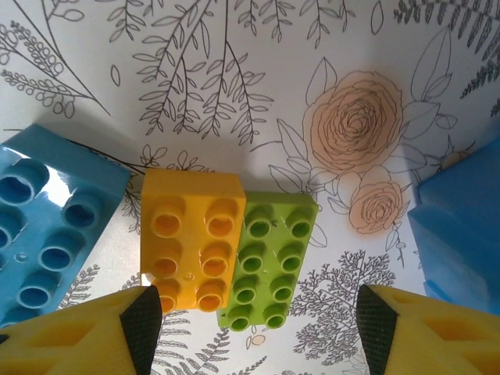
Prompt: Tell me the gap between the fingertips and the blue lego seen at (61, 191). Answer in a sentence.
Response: The gap from the gripper tips to the blue lego seen at (61, 191) is around 0.06 m.

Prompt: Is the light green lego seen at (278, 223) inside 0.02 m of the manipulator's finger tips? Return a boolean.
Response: False

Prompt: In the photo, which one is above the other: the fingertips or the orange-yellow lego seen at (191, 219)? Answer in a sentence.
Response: In the photo, the orange-yellow lego seen at (191, 219) is above the fingertips.

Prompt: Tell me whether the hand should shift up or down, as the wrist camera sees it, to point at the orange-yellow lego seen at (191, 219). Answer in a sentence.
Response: In the gripper's camera frame, the direction toward the orange-yellow lego seen at (191, 219) is up.

